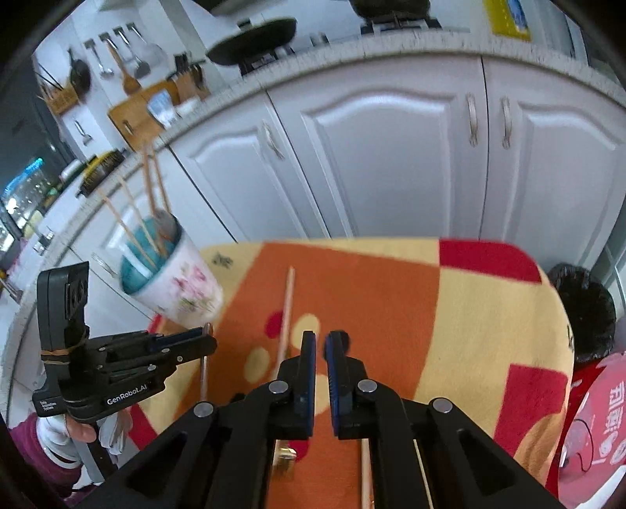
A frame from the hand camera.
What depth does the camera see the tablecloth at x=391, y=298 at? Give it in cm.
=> 24.6
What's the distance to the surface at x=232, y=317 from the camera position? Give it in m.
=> 0.309
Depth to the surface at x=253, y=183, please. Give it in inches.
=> 26.6
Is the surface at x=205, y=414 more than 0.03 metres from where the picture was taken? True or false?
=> True
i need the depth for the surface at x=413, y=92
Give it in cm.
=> 32.0
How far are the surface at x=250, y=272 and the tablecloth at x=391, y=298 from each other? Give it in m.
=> 0.208
